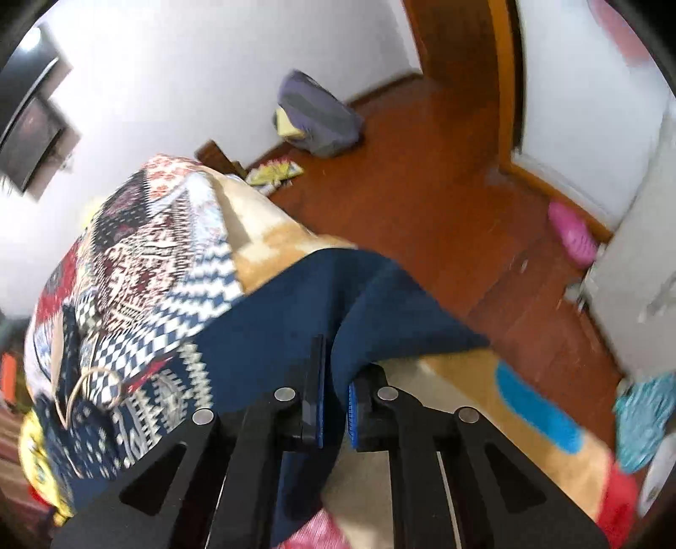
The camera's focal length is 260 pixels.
Prompt: Can you measure point (136, 367) to point (176, 183), in centimetres?
Response: 37.5 cm

Prompt: Any idea how far point (456, 441) is from point (508, 355), in centimetres?
Response: 65.1 cm

Prompt: Tell me the distance from the viewpoint to point (201, 387). In centimetres, please.
Response: 15.2 cm

Prompt: Estimate depth: point (397, 153). In centimetres, please.
Response: 102.5 cm

Prompt: From this vantage point, how far off is point (176, 183), in centimetres?
Response: 42.3 cm

Prompt: depth check: point (136, 367) beyond point (508, 355)? (Y/N)
Response: N

Prompt: Measure the straight-line distance from point (314, 145) to point (201, 387). In centimetres, please.
Response: 119.8 cm

